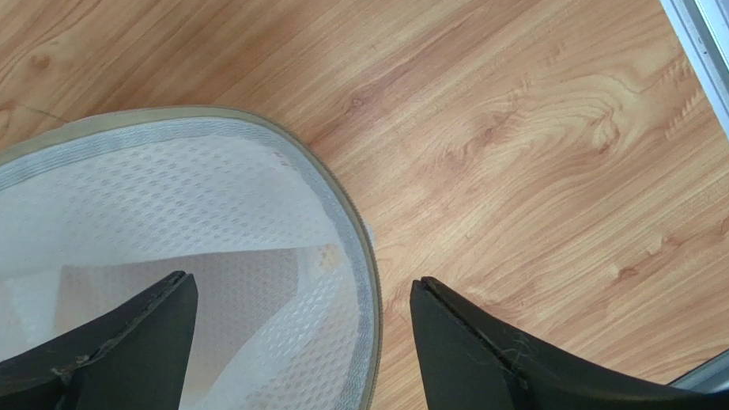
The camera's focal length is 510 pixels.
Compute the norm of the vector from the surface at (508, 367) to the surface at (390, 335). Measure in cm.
Roughly 22.7 centimetres in a straight line.
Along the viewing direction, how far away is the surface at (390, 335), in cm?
30.3 centimetres from the camera.
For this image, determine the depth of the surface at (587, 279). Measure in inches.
It's roughly 12.2 inches from the lens.
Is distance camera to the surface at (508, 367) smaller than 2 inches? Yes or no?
No
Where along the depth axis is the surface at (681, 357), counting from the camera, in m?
Looks like 0.332 metres.
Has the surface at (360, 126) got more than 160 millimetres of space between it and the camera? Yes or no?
Yes
